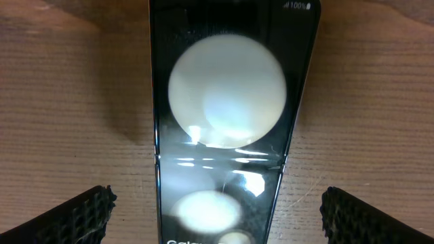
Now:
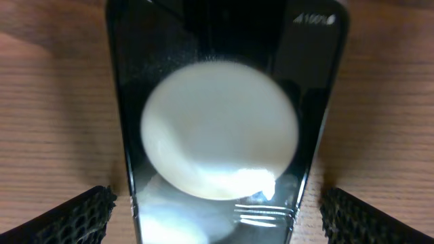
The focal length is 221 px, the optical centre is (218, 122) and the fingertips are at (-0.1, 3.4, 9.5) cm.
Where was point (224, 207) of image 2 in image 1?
[229, 156]
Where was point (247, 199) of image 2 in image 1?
[247, 148]
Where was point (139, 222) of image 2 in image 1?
[159, 170]
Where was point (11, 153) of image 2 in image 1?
[56, 112]
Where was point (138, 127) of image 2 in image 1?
[166, 87]
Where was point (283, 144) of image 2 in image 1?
[275, 99]
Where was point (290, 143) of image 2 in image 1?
[281, 98]
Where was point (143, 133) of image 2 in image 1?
[169, 91]
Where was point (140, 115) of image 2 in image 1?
[169, 76]
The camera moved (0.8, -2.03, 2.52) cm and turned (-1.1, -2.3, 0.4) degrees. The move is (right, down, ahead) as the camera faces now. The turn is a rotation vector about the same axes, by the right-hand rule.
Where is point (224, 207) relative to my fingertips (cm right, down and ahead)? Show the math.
In image 1: (229, 156)
Lens distortion: small
With the camera's turn undone = (229, 156) rotated by (1.1, 2.3, -0.4) degrees = (238, 152)
Parallax in y = 152 - 207 = -55 px
Pixels from centre = 152 - 122 = 30 px
Depth = (focal length × move down - pixels from centre × move ahead) / parallax = (221 × (-2.03) - 30 × 2.52) / (-55) = (-448.63 - 75.6) / (-55) = -524.23 / (-55) = 9.5 cm
Right of the camera = (x - centre x) × depth / focal length = (224 - 218) × 9.5 / 221 = 0.3 cm
Down from the camera = (y - centre y) × depth / focal length = (207 - 122) × 9.5 / 221 = 3.7 cm
From the fingertips = (right, down, depth) - fingertips = (0.3, 3.7, 9.5) - (-0.1, 3.4, 9.5) = (0.4, 0.3, 0.0) cm
Between the fingers? yes
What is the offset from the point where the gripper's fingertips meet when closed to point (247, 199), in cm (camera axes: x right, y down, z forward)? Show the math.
In image 1: (247, 148)
Lens distortion: small
With the camera's turn undone = (247, 148) rotated by (1.1, 2.3, -0.4) degrees = (256, 144)
Parallax in y = 144 - 199 = -55 px
Pixels from centre = 144 - 122 = 22 px
Depth = (focal length × move down - pixels from centre × move ahead) / parallax = (221 × (-2.03) - 22 × 2.52) / (-55) = (-448.63 - 55.44) / (-55) = -504.07 / (-55) = 9.2 cm
Right of the camera = (x - centre x) × depth / focal length = (247 - 218) × 9.2 / 221 = 1.2 cm
Down from the camera = (y - centre y) × depth / focal length = (199 - 122) × 9.2 / 221 = 3.2 cm
From the fingertips = (right, down, depth) - fingertips = (1.2, 3.2, 9.2) - (-0.1, 3.4, 9.5) = (1.3, -0.2, -0.3) cm
Between the fingers? yes
